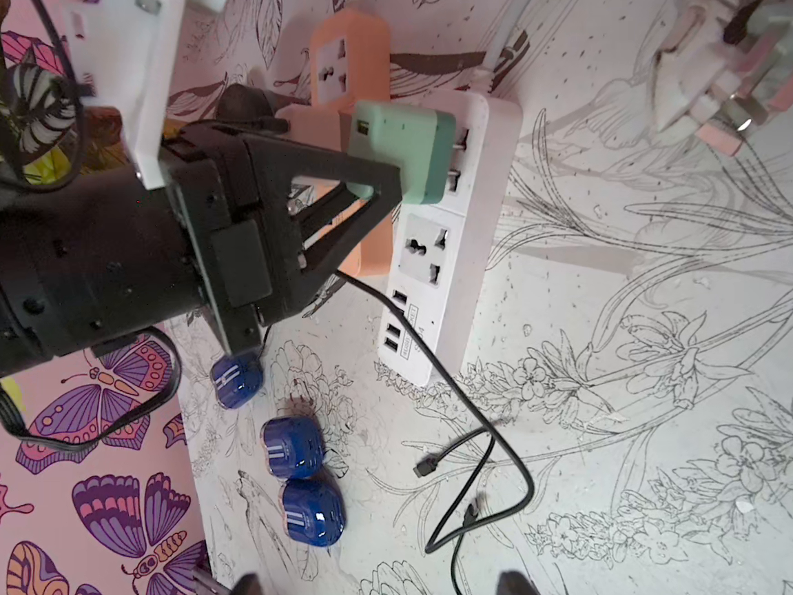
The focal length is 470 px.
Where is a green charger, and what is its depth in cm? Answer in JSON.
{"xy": [406, 136], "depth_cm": 21.6}
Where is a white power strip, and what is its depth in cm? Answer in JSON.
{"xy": [442, 234], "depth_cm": 26.2}
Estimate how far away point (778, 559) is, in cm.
19.5
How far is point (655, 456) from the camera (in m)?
0.225
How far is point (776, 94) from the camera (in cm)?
15.8
